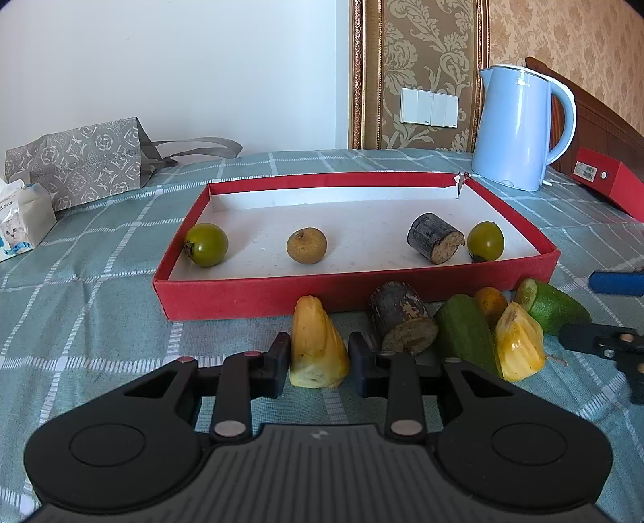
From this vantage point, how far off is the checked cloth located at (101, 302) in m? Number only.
0.197
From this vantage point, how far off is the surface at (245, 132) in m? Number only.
0.675
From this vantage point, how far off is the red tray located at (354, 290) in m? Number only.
0.181
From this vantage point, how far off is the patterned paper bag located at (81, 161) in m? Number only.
0.345
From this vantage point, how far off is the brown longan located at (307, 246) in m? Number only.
0.221
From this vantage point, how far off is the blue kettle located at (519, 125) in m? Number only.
0.406
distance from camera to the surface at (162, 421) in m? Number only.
0.057
